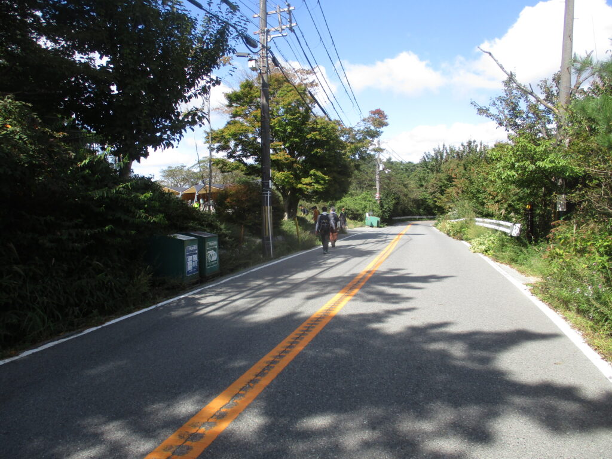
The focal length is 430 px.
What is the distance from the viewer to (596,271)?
6309 mm

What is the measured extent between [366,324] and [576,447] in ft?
9.88

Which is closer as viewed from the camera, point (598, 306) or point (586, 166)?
point (598, 306)

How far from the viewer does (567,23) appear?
10922 mm

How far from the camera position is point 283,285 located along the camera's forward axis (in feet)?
28.4

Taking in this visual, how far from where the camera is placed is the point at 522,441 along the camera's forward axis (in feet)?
9.51

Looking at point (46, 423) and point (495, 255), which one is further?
point (495, 255)

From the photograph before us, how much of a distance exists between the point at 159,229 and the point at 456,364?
646 cm

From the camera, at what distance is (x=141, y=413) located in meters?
3.33

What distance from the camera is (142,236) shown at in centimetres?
800

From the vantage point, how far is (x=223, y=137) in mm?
21656

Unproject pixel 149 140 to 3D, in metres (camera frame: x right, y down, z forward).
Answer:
(-3.09, -1.76, 8.51)

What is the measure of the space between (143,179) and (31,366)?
5601mm

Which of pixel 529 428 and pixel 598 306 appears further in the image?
pixel 598 306

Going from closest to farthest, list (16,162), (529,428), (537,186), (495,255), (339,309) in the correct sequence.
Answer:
(529,428) → (16,162) → (339,309) → (537,186) → (495,255)

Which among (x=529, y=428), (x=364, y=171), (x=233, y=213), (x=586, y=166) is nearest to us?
(x=529, y=428)

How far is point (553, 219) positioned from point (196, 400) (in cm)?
1062

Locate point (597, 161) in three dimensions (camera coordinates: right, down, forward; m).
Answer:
(4.87, -1.14, 7.21)

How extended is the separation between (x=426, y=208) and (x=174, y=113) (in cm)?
6168

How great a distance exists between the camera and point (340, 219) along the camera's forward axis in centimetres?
2808

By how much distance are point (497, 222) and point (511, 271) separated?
5270 mm

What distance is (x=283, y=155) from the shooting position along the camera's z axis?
21.4 metres

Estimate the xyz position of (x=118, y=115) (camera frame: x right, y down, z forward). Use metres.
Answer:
(-3.55, -2.17, 8.18)
